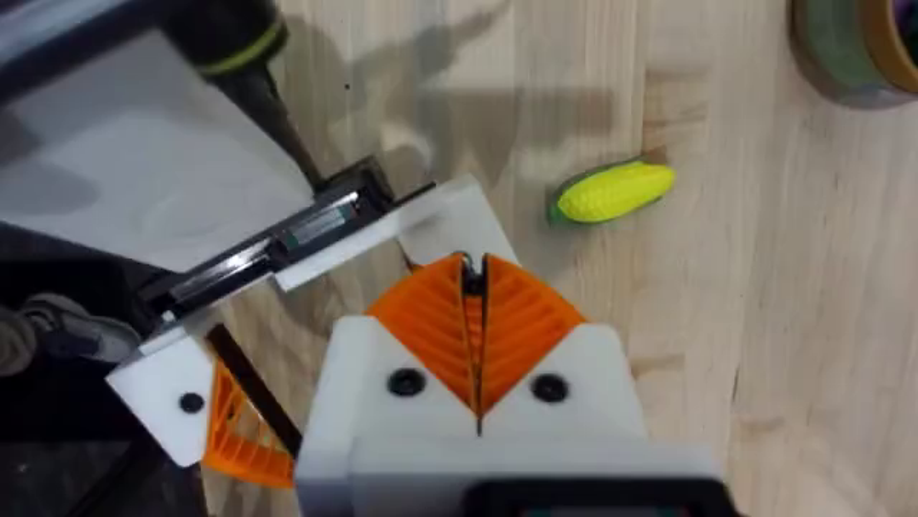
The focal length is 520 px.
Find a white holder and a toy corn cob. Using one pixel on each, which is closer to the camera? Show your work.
White holder: at (445, 216), depth ≈ 21.0 cm
Toy corn cob: at (614, 191), depth ≈ 35.9 cm
Comparison: 21.0 < 35.9
Answer: white holder
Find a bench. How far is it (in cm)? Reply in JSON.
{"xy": [803, 316], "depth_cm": 41.5}
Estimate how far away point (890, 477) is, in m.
0.45
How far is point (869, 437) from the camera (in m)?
0.44
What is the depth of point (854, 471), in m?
0.45
